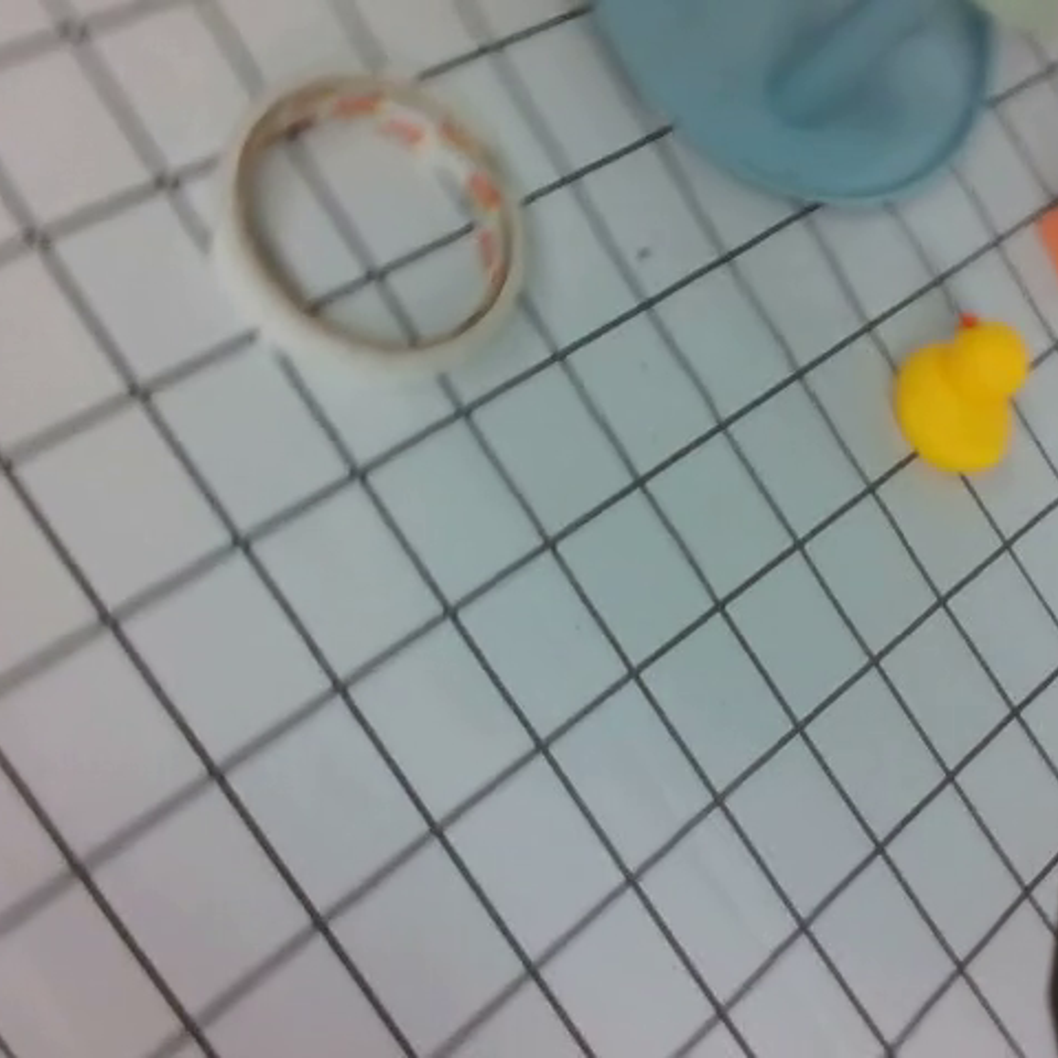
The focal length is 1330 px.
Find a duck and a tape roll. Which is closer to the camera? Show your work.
Duck: at (953, 395), depth ≈ 48.8 cm
Tape roll: at (400, 111), depth ≈ 40.7 cm
Compare the depths: 40.7 < 48.8
Closer to the camera: tape roll
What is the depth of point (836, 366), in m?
0.492
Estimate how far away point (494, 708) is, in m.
0.401
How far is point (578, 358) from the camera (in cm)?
44.0
